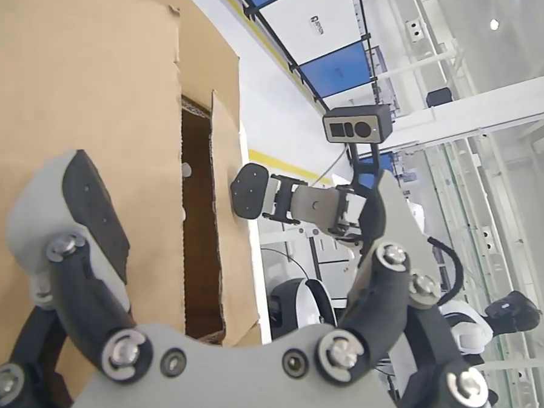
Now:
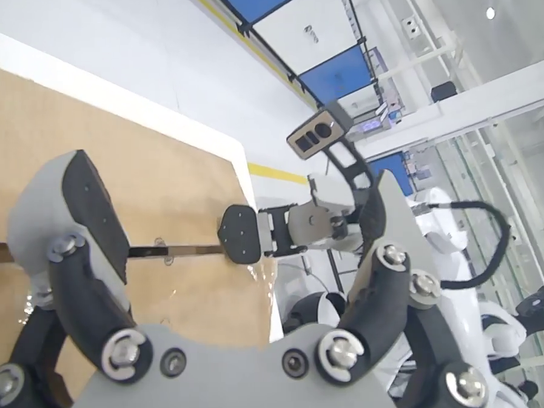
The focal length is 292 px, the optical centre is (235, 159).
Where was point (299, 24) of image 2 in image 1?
[306, 13]
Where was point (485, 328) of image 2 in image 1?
[453, 325]
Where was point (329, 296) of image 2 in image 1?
[308, 282]
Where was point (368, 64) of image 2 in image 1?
[369, 62]
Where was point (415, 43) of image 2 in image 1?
[416, 47]
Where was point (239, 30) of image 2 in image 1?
[245, 13]
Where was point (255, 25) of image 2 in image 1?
[261, 9]
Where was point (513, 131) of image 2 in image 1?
[501, 143]
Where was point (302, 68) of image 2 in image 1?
[303, 59]
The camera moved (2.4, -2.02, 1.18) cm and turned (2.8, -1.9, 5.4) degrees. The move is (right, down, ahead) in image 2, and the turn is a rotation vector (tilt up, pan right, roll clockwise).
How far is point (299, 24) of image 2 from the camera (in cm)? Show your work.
In image 1: (306, 13)
Lens distortion: small
With the camera's turn undone = (306, 13) rotated by (-2.8, 1.9, -5.4) degrees = (301, 23)
Shift in x = 301 - 299 = 2 px, too small to triangulate
Depth ~ 331.4 cm
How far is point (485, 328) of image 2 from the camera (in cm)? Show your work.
In image 1: (453, 325)
Lens distortion: too large to triangulate
Depth ~ 132.4 cm
